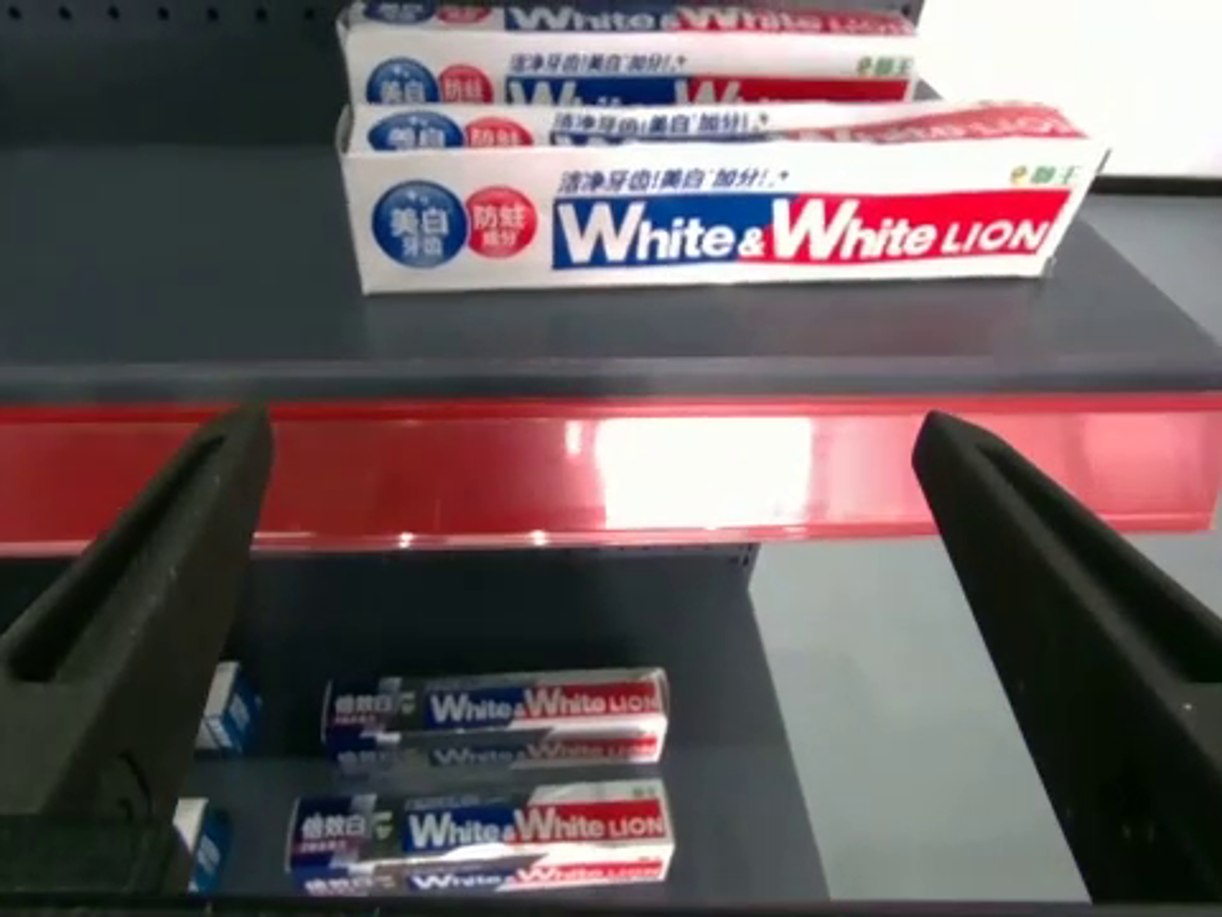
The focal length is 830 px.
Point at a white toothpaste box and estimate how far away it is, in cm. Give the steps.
Location: (637, 52)
Endpoints: (344, 53), (912, 53)
Apparent size = 912 - 344 = 568 px
Real size ≈ 20.7 cm
Distance from the camera = focal length * real size / apparent size = 830 * 20.7 / 568 = 30.2 cm
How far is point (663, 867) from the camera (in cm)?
50.6
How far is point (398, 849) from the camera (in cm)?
48.6
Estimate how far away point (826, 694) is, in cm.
128.4
